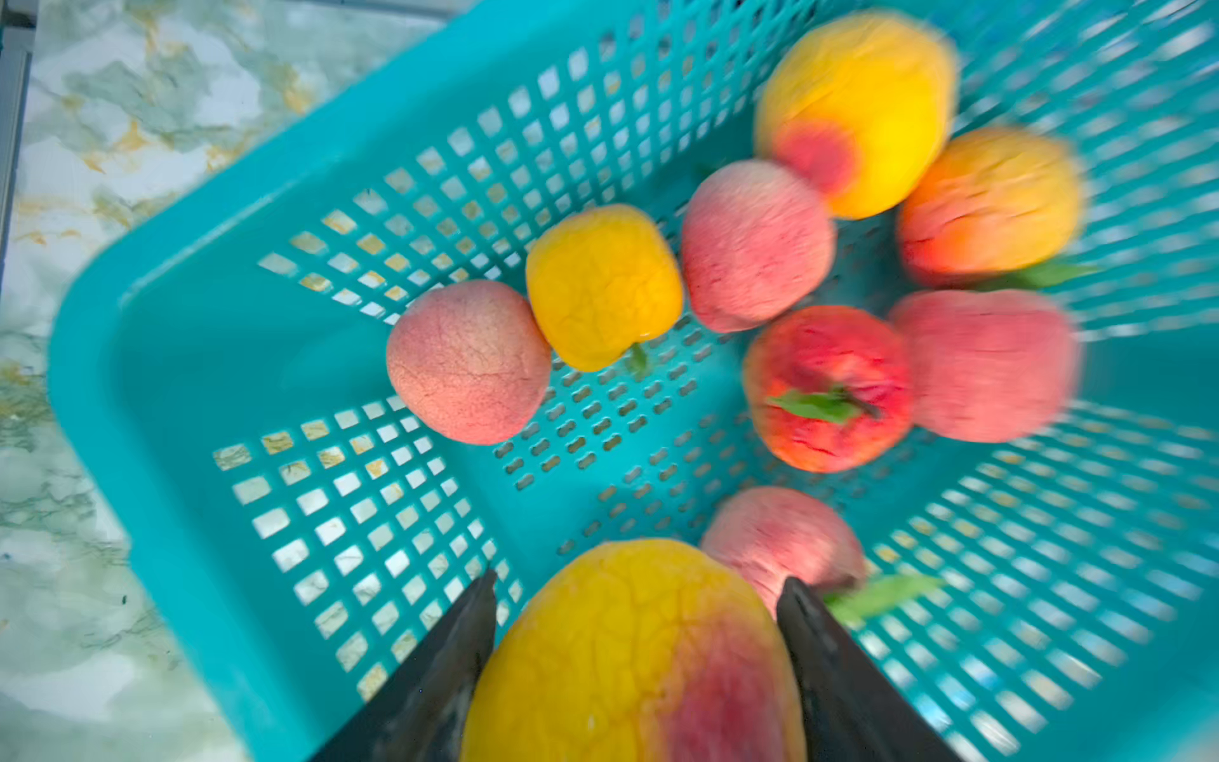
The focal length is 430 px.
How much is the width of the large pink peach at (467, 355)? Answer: 5.4 cm
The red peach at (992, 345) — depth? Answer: 16.0 cm
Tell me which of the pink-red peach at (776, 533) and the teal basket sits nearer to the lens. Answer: the teal basket
